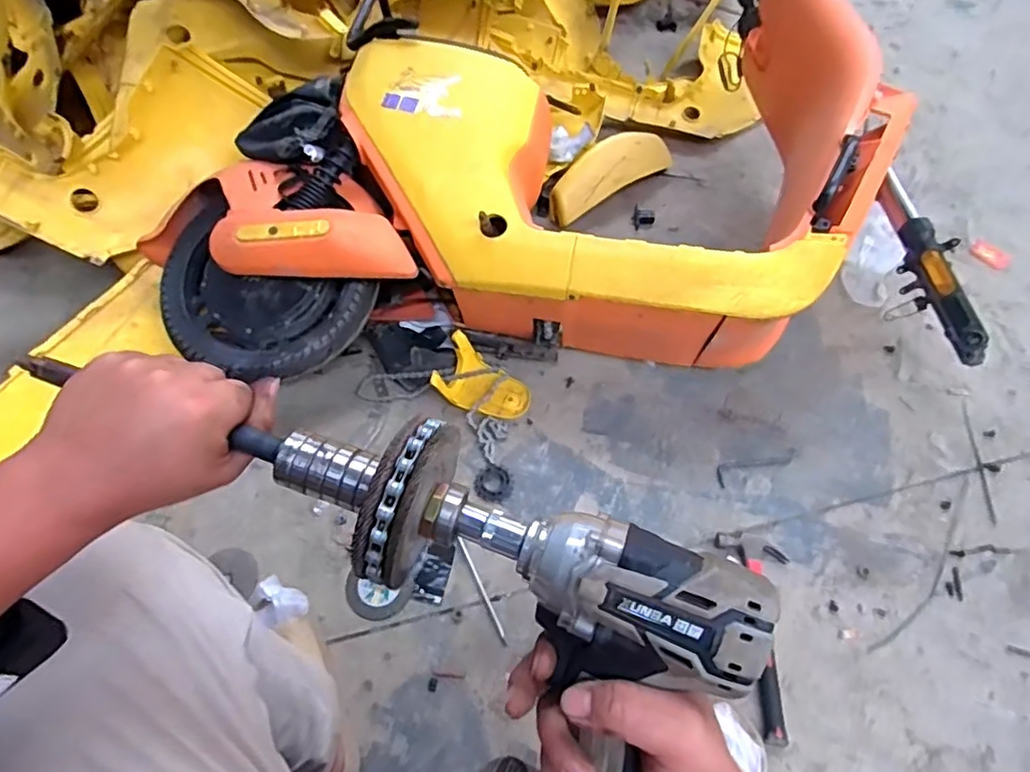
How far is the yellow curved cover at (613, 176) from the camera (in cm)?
126.9
